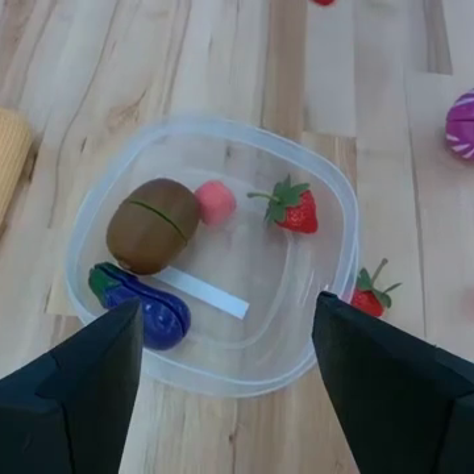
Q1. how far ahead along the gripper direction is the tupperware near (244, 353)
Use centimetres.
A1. Around 13.9 cm.

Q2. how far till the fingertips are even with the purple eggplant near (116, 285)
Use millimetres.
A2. Around 145 mm.

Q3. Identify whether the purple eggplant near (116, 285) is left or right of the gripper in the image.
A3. Left.

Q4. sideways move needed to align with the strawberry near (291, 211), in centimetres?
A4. Right 6.0 cm.

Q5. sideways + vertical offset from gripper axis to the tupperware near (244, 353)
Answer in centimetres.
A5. Right 2.7 cm; down 10.8 cm.

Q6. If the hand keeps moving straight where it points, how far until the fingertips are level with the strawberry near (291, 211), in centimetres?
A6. Around 18.1 cm.

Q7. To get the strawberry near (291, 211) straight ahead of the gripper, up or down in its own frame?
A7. Down.

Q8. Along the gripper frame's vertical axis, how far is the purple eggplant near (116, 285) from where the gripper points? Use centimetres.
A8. Down 6.1 cm.

